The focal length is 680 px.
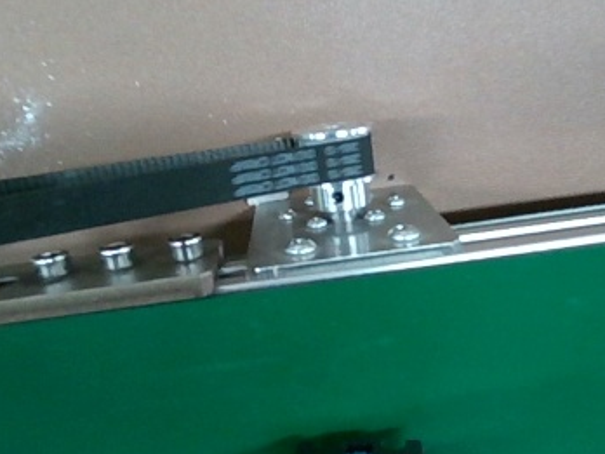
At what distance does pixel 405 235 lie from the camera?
15.8cm

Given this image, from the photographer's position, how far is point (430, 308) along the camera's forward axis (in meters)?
0.153

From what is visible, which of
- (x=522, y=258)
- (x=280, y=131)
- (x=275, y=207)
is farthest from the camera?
(x=280, y=131)

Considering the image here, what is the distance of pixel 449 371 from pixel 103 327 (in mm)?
79

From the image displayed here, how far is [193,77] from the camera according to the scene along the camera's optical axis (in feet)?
0.671

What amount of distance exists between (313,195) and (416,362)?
0.053 metres

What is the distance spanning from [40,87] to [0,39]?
15 millimetres

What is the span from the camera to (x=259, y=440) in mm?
160

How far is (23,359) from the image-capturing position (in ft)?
0.502

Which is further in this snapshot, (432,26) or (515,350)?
(432,26)

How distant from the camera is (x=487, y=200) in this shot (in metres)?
0.218

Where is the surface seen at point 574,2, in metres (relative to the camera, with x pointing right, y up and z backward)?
(0.084, 0.070, -0.203)

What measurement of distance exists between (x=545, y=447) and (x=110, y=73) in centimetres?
15.8

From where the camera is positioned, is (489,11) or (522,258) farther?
(489,11)

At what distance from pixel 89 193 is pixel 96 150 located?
55mm

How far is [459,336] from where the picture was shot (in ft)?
0.508

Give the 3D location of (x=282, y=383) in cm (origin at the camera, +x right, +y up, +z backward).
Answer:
(-0.4, -3.6, -15.6)

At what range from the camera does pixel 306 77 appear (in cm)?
20.6

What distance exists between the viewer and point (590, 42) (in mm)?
206

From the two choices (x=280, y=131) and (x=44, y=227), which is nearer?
(x=44, y=227)

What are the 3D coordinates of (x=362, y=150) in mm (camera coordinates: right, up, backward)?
(16, 20, -177)

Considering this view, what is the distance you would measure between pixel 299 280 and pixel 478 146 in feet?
0.306

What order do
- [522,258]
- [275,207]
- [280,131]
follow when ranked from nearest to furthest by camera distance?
[522,258] < [275,207] < [280,131]
